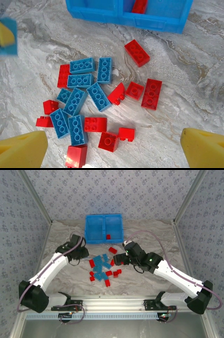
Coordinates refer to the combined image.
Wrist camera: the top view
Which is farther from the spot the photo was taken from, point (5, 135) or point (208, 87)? point (5, 135)
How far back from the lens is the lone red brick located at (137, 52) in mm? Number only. 329
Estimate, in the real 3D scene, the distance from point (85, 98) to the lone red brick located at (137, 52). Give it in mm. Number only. 169
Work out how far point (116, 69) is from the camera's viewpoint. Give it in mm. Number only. 351
